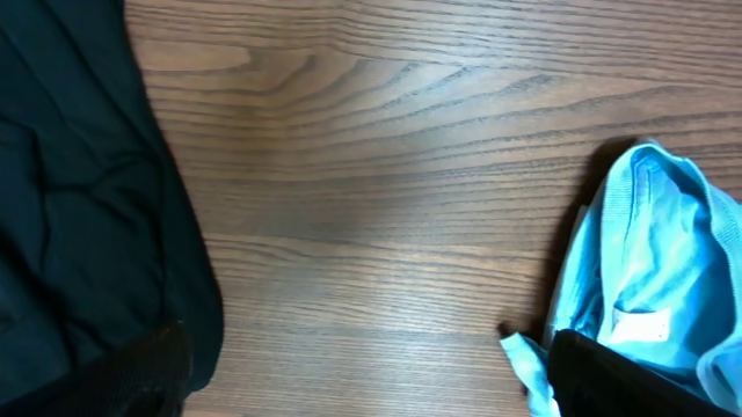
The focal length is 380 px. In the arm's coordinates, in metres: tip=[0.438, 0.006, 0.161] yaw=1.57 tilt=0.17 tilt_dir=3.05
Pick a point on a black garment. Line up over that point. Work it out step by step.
Black garment: pixel (107, 276)
Where the gripper would land: (367, 190)
Error right in the image ≈ -0.180 m
Error up in the image ≈ -0.058 m
Image right, in the arm's axes = (cos(yaw), sin(yaw)) = (cos(1.57), sin(1.57)) = (0.001, 1.000)
Image up, in the arm's axes = (-sin(yaw), cos(yaw)) = (-1.000, 0.001)
Move = error right × image right + error up × image up = -0.180 × (0.001, 1.000) + (-0.058) × (-1.000, 0.001) = (0.058, -0.180) m
Goal = tip + move = (0.438, 0.006) + (0.058, -0.180) = (0.496, -0.174) m
Length of the move = √(0.058² + (-0.180)²) = 0.189 m
Lined up already (within 0.02 m)? 0.189 ≥ 0.02, so no
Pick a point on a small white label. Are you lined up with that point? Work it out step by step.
Small white label: pixel (638, 326)
Where the gripper would land: (367, 190)
Error right in the image ≈ 0.187 m
Error up in the image ≈ -0.089 m
Image right, in the arm's axes = (cos(yaw), sin(yaw)) = (cos(1.57), sin(1.57)) = (0.001, 1.000)
Image up, in the arm's axes = (-sin(yaw), cos(yaw)) = (-1.000, 0.001)
Move = error right × image right + error up × image up = 0.187 × (0.001, 1.000) + (-0.089) × (-1.000, 0.001) = (0.089, 0.187) m
Goal = tip + move = (0.438, 0.006) + (0.089, 0.187) = (0.527, 0.193) m
Length of the move = √(0.089² + 0.187²) = 0.207 m
Lined up (within 0.02 m)? 0.207 ≥ 0.02, so no
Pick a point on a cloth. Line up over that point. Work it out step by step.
Cloth: pixel (647, 294)
Where the gripper would land: (367, 190)
Error right in the image ≈ 0.189 m
Error up in the image ≈ -0.066 m
Image right, in the arm's axes = (cos(yaw), sin(yaw)) = (cos(1.57), sin(1.57)) = (0.001, 1.000)
Image up, in the arm's axes = (-sin(yaw), cos(yaw)) = (-1.000, 0.001)
Move = error right × image right + error up × image up = 0.189 × (0.001, 1.000) + (-0.066) × (-1.000, 0.001) = (0.066, 0.189) m
Goal = tip + move = (0.438, 0.006) + (0.066, 0.189) = (0.504, 0.195) m
Length of the move = √(0.066² + 0.189²) = 0.200 m
Lined up already (within 0.02 m)? 0.200 ≥ 0.02, so no
